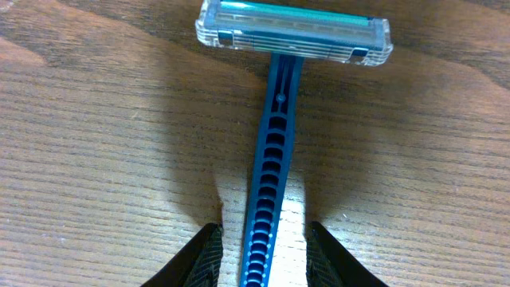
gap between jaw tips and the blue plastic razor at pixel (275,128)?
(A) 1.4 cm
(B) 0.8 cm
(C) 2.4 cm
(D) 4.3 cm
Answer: D
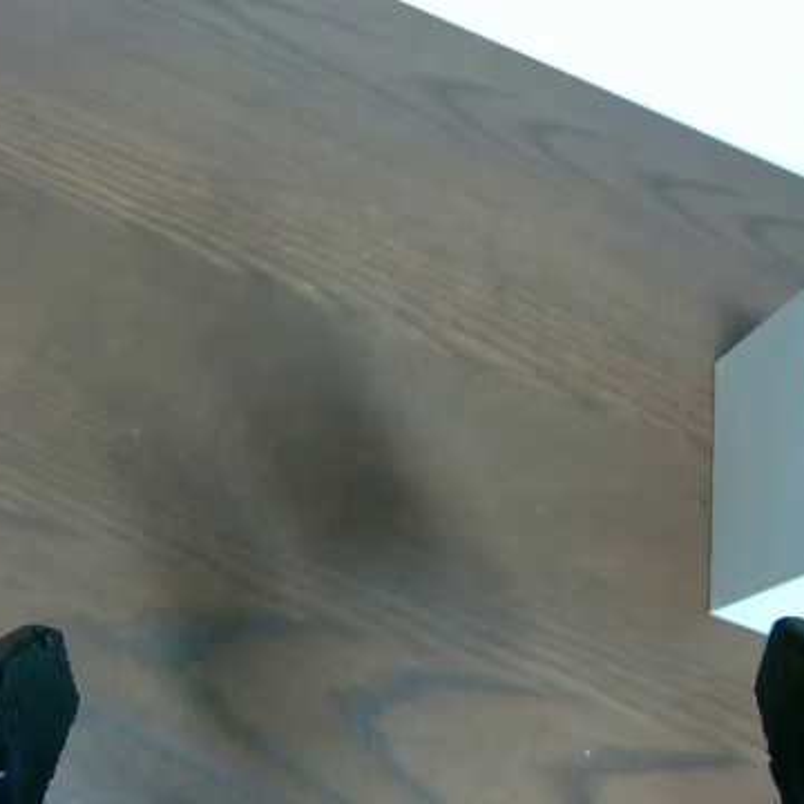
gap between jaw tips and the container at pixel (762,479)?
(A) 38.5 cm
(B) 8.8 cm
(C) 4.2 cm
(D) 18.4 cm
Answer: A
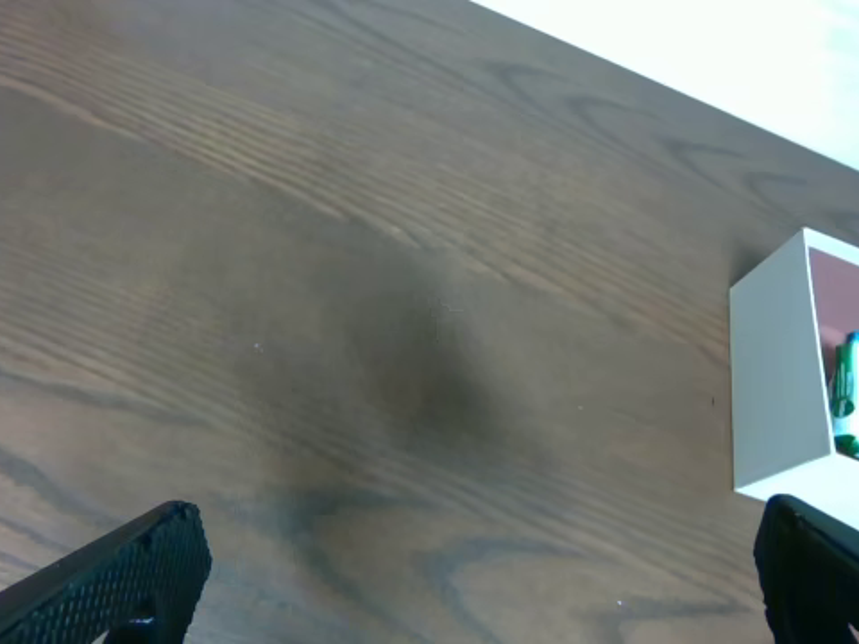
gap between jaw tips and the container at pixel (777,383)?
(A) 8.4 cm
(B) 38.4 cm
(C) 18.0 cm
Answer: B
